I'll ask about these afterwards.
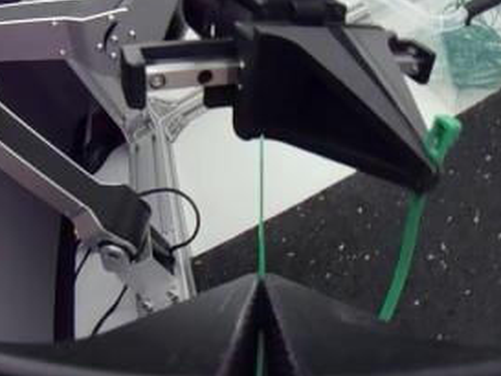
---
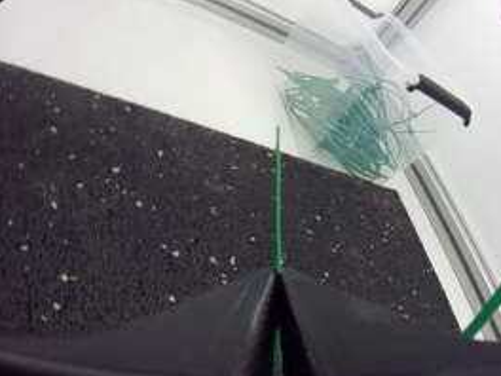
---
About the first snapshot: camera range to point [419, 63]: 8 inches.
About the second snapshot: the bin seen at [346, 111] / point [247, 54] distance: 10 inches.
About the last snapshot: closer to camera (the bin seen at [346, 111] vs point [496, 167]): The bin seen at [346, 111].
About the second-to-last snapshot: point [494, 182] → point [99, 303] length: 23 inches.
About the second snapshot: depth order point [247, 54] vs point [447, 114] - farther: Point [247, 54].
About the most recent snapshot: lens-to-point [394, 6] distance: 31 inches.
